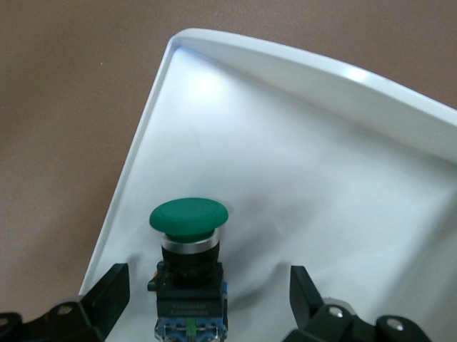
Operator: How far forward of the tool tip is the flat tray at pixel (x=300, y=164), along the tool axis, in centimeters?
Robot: ~2.3 centimeters.
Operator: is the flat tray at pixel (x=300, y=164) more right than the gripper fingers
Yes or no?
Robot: Yes.
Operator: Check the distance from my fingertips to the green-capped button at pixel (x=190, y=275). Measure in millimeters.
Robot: ~19 millimeters.
